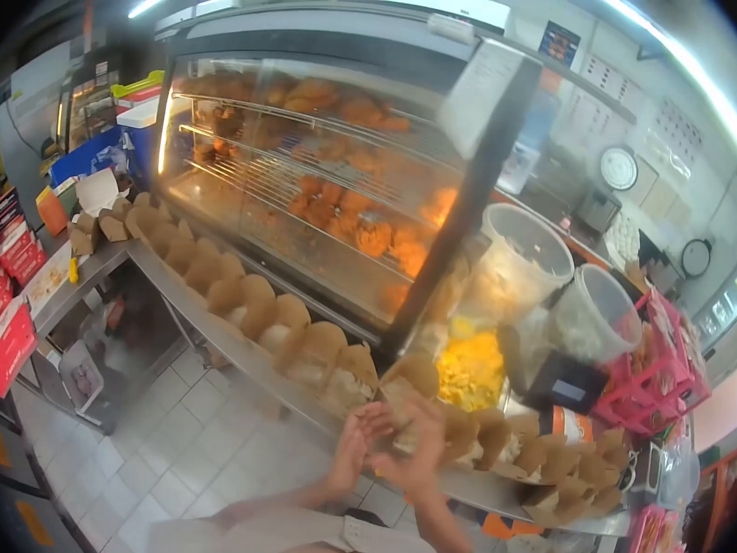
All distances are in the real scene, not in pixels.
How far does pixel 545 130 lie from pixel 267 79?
1714mm

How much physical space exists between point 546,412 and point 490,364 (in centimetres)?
22.3

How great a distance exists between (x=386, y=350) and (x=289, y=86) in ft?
1.864

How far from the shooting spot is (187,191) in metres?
0.664

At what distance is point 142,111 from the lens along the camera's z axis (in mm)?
603

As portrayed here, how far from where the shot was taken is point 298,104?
45.8 centimetres

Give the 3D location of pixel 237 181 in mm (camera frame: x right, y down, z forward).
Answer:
(-362, -266, 695)

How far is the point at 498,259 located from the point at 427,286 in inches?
15.13

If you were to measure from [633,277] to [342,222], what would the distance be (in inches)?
76.46

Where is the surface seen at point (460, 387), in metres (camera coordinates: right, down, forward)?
(0.219, 0.260, 0.608)

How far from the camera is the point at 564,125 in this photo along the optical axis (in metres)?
1.314

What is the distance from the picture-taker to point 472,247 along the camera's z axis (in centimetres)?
64.7

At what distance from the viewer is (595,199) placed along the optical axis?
54.89 inches

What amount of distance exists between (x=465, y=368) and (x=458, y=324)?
123mm

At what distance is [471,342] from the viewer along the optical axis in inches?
26.03

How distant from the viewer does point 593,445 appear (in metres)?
0.422

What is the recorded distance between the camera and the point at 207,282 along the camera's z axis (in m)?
0.551

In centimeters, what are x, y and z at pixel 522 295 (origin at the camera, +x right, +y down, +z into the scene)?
(39.4, 4.7, 65.1)
